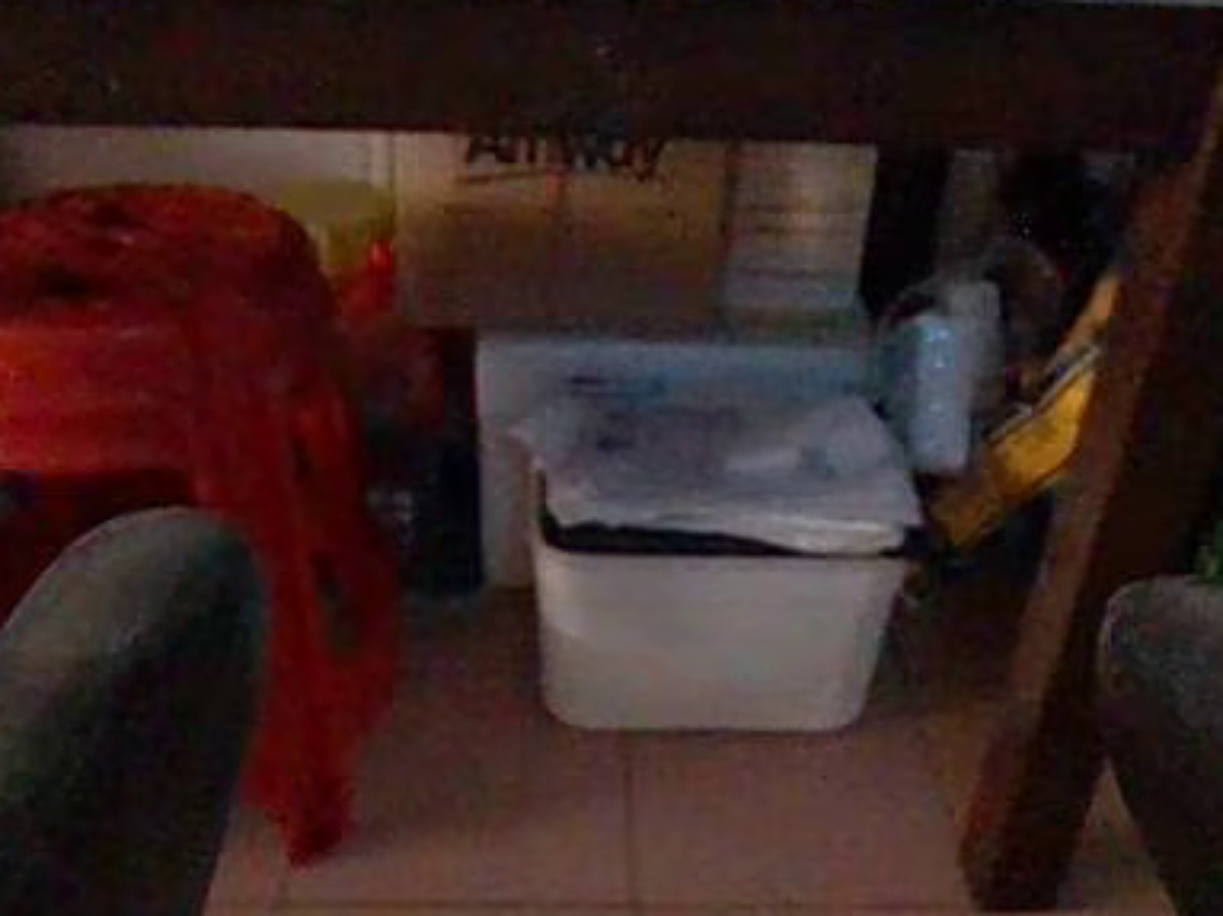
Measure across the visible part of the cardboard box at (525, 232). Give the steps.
Actual size ~ 29.4 cm
Endpoints: (397, 232), (723, 232)
Size in the image = 723 - 397 = 326 px
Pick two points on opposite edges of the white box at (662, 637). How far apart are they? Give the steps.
Actual size ~ 29.5 cm
Endpoints: (539, 628), (877, 654)
Size in the image = sqrt((877 - 539)**2 + (654 - 628)**2) = 339 px
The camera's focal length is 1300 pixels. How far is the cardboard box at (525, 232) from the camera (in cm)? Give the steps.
Distance = focal length * actual size / size in the image = 1300 * 29.4 / 326 = 117.2 cm
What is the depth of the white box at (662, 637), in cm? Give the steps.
Distance = focal length * actual size / size in the image = 1300 * 29.5 / 339 = 113.1 cm
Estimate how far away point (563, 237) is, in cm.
116.5
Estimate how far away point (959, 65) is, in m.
0.66
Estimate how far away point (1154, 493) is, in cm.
80.6
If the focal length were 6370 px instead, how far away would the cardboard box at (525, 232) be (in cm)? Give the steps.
Distance = focal length * actual size / size in the image = 6370 * 29.4 / 326 = 574.5 cm
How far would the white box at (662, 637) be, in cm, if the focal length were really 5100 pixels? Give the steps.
Distance = focal length * actual size / size in the image = 5100 * 29.5 / 339 = 443.8 cm
